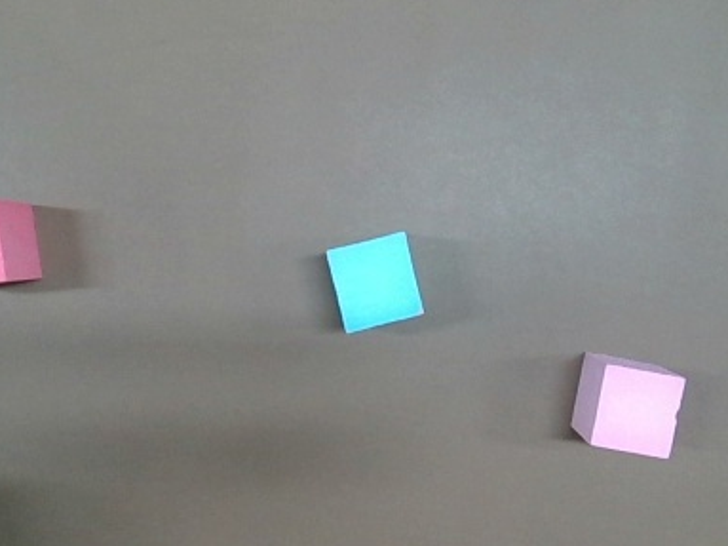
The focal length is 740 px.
Prompt: I'd like to know the distance between the pink block at <630, 406> and the light blue block at <377, 282>. I need it in mm.
Response: 204 millimetres

Prompt: Can you tell if the light blue block at <377, 282> is more than 1000 millimetres away from the camera? Return a boolean.
Response: false

Prompt: What's the z-distance of the pink block at <630, 406> from the camera in mm?
Response: 523 millimetres

